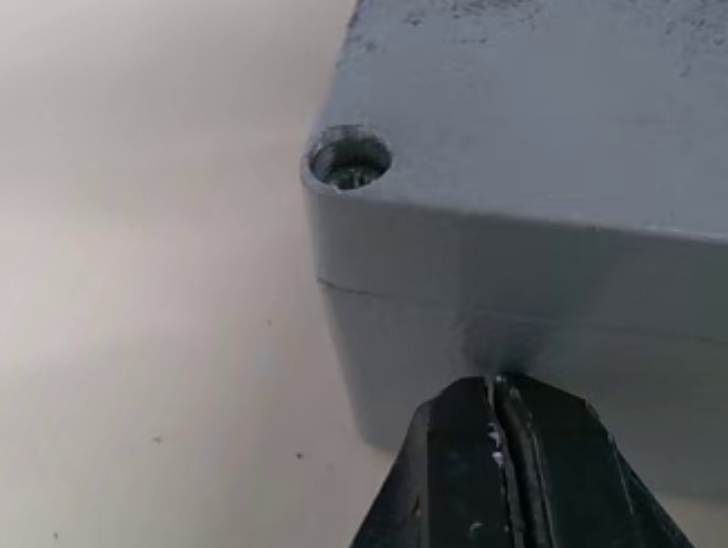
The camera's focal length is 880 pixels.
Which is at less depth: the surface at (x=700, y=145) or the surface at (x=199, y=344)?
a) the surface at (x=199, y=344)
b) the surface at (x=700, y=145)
b
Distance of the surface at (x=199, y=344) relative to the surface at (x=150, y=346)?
0.3 inches
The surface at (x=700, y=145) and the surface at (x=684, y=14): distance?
0.8 inches
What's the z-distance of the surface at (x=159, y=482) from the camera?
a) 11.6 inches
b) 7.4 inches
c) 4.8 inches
c
